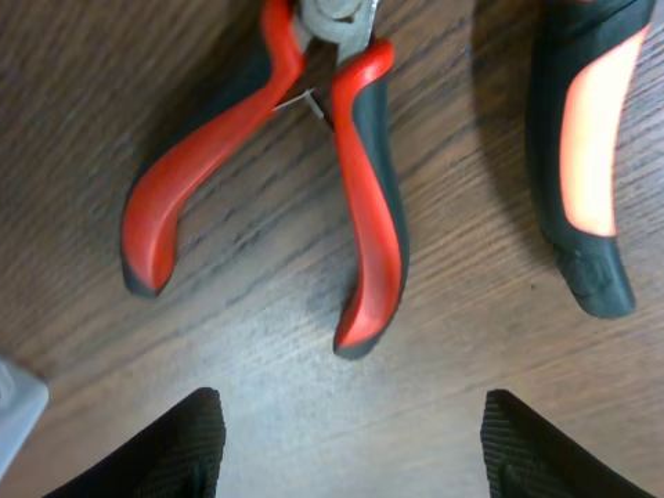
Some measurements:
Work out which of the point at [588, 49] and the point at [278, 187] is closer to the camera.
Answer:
The point at [588, 49]
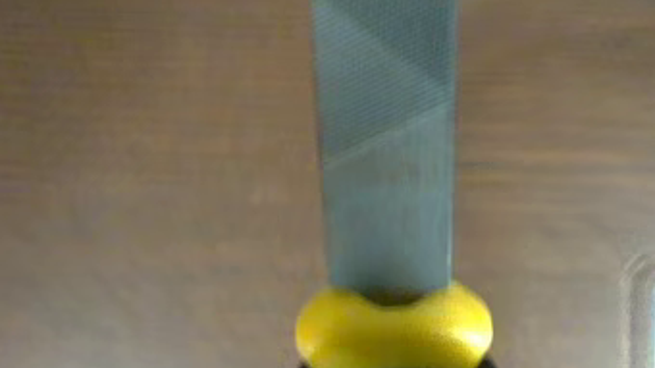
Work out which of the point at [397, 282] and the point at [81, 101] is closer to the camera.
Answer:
The point at [397, 282]
